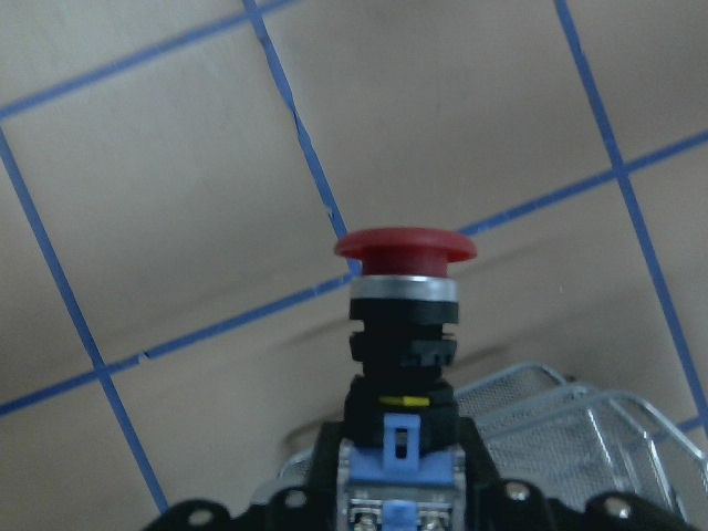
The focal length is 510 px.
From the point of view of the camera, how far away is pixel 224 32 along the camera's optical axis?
42.7 centimetres

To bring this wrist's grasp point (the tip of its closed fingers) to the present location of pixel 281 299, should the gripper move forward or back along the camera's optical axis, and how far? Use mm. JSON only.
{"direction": "forward", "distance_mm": 283}

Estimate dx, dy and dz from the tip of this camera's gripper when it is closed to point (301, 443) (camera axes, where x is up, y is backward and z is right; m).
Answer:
(-0.099, -0.293, -0.060)

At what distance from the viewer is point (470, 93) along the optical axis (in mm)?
428

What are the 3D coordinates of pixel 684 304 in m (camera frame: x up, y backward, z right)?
(-0.034, -0.440, 0.281)

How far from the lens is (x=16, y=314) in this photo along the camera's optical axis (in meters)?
0.447

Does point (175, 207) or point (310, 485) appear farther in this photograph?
point (175, 207)

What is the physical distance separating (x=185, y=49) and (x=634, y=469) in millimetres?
527

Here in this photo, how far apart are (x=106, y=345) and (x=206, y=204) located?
0.152 metres

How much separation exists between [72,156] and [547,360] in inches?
17.39

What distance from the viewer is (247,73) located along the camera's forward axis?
0.429 m

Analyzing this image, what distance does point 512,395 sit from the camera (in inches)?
17.16

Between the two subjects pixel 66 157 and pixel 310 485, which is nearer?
pixel 310 485

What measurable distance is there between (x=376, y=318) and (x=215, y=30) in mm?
377

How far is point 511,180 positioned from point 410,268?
323 mm

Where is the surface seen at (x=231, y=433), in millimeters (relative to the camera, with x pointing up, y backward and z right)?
(-148, -453, -110)

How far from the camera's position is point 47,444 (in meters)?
0.456

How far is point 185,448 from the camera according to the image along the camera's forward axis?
1.492ft

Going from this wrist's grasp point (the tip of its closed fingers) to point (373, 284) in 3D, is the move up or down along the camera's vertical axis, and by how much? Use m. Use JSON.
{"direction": "up", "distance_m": 0.052}

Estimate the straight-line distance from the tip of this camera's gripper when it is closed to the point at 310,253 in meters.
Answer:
0.292

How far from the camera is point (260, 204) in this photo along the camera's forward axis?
0.437m

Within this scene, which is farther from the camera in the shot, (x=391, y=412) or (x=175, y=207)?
(x=175, y=207)

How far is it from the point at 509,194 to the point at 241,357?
0.882 ft

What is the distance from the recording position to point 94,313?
0.446 m

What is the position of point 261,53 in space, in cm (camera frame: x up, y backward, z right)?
(17.6, -42.8, -7.9)
